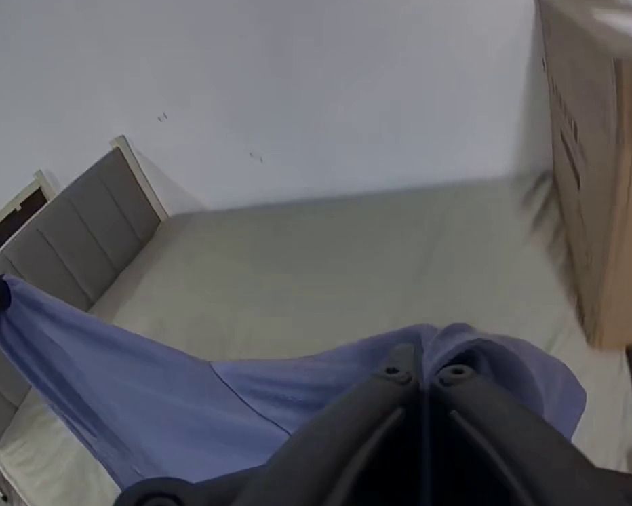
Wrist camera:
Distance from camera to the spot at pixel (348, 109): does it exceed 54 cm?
yes

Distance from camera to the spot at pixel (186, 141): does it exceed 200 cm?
no

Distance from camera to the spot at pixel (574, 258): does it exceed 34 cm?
yes

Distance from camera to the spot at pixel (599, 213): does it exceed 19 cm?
yes

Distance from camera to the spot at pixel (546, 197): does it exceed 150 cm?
no

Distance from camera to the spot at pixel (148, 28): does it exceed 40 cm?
yes

